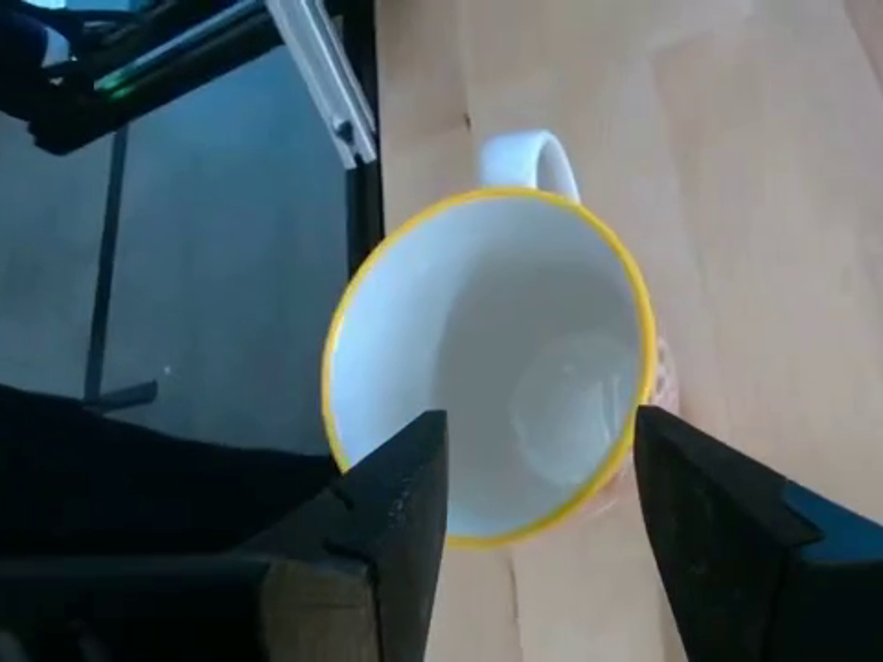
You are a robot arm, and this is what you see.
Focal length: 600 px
how much do i slide the jaws over and up or down so they're lined up on the handle near 523,157
Measure in metres. Tell me briefly.
Answer: It needs 0.001 m left and 0.043 m up.
Follow the gripper's pointing line: does it get within 0.02 m of the white mug near 495,328?
Answer: yep
How far in front of the tool tip does the handle near 523,157 sit along the gripper's axis, ignoring sideways offset in metres? Tell me briefly.
Answer: Close to 0.067 m.
How far in front of the end effector tip, along its axis, is the white mug near 495,328 in metres? Tell me briefly.
Answer: Close to 0.055 m.
